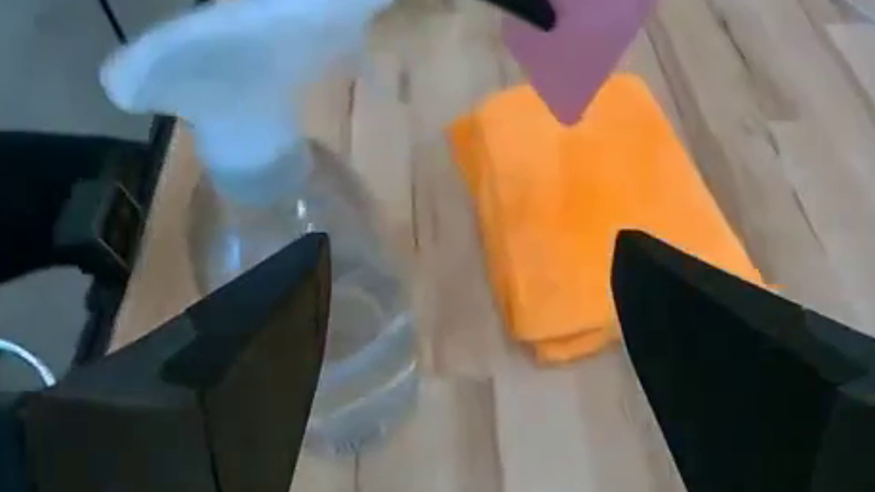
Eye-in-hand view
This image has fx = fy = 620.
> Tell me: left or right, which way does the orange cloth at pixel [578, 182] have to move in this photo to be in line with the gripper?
Left.
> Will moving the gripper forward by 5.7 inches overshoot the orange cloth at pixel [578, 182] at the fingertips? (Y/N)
N.
